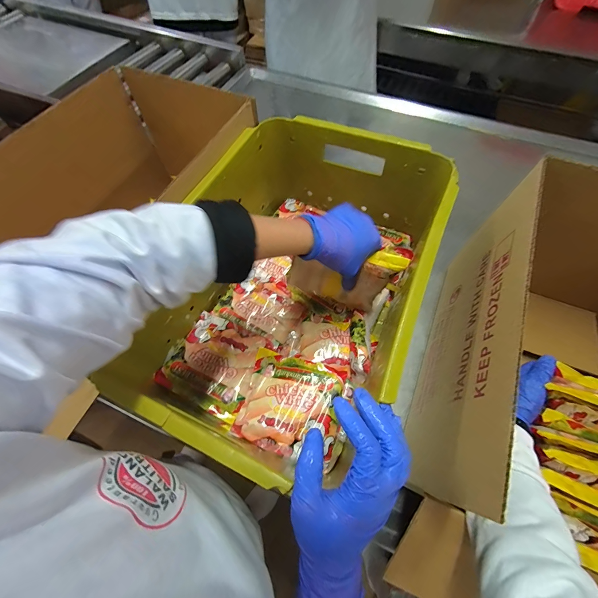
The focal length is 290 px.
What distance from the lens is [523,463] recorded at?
1.101ft

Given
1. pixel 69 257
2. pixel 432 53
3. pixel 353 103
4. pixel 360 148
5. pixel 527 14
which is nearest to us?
pixel 69 257

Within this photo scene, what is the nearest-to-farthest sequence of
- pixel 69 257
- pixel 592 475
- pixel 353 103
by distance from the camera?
pixel 69 257 → pixel 592 475 → pixel 353 103

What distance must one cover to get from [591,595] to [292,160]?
0.682 meters

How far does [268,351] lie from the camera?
505mm

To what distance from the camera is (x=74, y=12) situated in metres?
1.138

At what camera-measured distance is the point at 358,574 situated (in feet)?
0.791

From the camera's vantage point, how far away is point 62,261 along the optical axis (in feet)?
0.676

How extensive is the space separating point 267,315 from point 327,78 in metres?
1.115

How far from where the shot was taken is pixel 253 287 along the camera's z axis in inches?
22.58

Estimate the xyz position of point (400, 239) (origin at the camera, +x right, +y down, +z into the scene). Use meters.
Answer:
(0.212, -0.125, 0.598)

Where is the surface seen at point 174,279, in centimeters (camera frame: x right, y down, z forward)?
(-12.1, -1.9, 27.9)

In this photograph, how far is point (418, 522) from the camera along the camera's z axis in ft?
1.155

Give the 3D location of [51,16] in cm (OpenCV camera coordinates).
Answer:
(-102.5, -117.0, 119.2)

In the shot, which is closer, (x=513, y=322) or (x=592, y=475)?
(x=513, y=322)

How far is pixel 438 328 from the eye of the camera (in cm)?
52.6

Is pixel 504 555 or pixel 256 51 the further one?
pixel 256 51

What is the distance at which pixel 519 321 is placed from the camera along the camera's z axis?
289mm

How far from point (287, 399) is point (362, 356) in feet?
0.466

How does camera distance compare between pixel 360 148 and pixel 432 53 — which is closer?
pixel 360 148

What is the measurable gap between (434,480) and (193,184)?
0.505 metres

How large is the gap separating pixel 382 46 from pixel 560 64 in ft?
2.321

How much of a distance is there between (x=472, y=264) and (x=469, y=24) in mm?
2005
